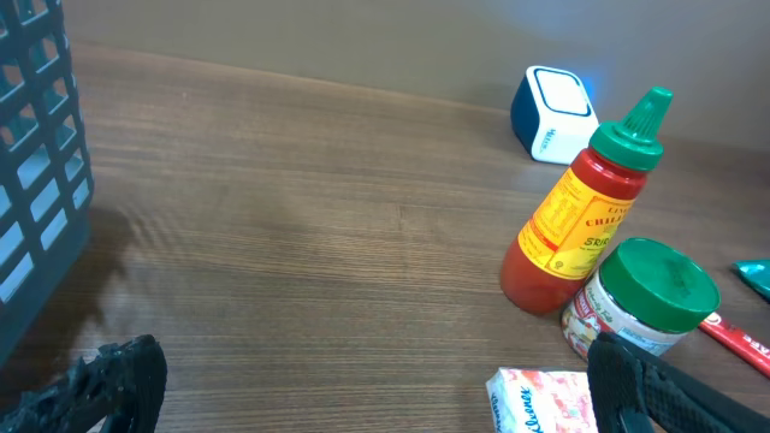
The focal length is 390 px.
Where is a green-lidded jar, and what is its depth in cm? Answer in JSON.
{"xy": [645, 300], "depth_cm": 24.2}
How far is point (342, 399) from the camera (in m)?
0.240
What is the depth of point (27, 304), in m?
0.222
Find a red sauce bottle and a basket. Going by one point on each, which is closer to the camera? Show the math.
Red sauce bottle: at (560, 244), depth ~ 27.4 cm
Basket: at (46, 179), depth ~ 21.4 cm
Depths: 21.4 < 27.4
Closer: basket
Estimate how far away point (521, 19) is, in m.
0.549
